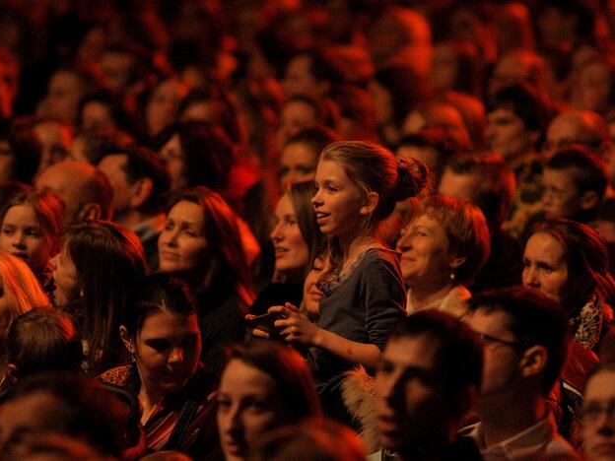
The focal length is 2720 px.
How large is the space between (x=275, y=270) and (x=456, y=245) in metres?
2.29

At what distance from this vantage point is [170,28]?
29.4 metres

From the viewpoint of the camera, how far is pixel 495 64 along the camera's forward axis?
22683 millimetres

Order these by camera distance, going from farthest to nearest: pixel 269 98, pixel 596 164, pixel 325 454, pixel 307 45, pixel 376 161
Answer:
pixel 307 45 > pixel 269 98 > pixel 596 164 > pixel 376 161 > pixel 325 454

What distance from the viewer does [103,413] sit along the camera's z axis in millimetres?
8056

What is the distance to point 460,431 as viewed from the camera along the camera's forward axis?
31.5 feet

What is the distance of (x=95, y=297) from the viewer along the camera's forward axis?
11929 mm

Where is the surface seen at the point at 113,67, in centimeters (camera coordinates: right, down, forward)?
(-166, -140, 2339)

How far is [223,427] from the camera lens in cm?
836

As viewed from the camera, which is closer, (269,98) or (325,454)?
(325,454)

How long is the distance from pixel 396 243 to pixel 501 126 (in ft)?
18.5

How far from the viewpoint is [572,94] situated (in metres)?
21.2

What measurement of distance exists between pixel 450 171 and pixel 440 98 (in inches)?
185

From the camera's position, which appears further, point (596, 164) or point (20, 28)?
point (20, 28)

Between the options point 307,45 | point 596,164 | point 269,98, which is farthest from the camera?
point 307,45

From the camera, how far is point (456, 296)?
459 inches

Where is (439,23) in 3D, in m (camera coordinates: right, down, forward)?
(1.31, -2.07, 27.06)

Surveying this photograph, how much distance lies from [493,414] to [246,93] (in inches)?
487

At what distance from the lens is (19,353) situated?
10.6m

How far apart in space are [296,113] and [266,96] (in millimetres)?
2792

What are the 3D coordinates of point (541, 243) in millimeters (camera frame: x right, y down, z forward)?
(1014, 58, 11776)

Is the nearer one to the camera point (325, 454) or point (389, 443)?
point (325, 454)

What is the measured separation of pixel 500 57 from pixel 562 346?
1450 cm
